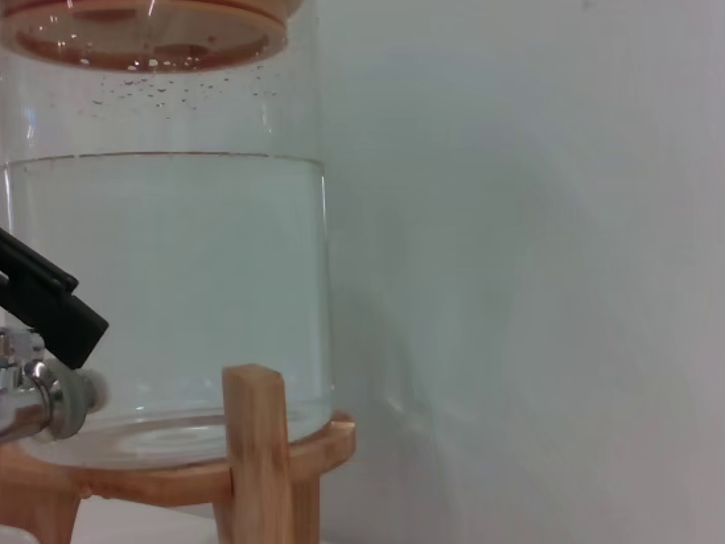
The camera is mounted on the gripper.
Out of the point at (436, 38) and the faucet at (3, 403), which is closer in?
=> The faucet at (3, 403)
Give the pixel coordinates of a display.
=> This photo doesn't show any display.
